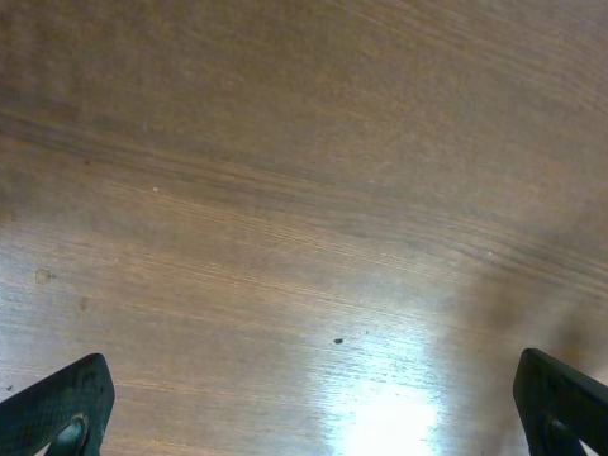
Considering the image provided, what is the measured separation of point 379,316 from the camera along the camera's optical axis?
378 millimetres

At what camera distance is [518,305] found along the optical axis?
404mm

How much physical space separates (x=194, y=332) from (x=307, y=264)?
0.365 ft

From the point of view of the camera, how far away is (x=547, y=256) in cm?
39.9

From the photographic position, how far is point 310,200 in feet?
1.131

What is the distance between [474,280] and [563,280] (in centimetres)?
10.2

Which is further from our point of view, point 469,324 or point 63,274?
point 469,324

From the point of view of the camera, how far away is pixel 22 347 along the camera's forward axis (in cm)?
32.7

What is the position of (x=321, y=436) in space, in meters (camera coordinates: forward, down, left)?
(0.393, 0.200, -0.017)

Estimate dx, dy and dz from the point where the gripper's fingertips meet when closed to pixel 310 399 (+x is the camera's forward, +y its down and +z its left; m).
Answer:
(0.288, 0.126, -0.005)

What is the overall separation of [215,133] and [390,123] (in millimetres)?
144

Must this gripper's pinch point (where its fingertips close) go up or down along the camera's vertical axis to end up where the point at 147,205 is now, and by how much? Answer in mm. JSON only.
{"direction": "up", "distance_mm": 51}

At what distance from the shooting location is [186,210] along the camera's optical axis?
329 mm

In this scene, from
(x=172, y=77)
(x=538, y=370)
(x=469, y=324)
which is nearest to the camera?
(x=538, y=370)

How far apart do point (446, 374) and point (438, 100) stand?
0.263 metres

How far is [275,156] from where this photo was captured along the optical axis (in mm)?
332

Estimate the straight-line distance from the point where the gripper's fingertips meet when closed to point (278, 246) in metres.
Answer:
0.254

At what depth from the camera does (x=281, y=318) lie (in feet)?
1.186

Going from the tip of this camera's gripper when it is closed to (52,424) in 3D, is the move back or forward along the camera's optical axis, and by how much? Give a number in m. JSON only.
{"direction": "back", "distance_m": 0.019}

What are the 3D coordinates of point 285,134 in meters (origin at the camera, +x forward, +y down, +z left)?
(0.330, -0.075, 0.014)

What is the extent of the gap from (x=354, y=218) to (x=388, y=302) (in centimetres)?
8.7

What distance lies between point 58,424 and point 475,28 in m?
0.384

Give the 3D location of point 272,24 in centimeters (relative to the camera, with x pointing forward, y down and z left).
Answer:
(31.2, -15.4, 2.3)

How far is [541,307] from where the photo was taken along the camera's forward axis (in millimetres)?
410

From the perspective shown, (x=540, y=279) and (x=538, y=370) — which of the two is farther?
(x=540, y=279)

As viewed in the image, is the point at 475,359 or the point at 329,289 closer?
the point at 329,289

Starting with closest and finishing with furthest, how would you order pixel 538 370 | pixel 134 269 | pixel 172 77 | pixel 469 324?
pixel 538 370, pixel 172 77, pixel 134 269, pixel 469 324
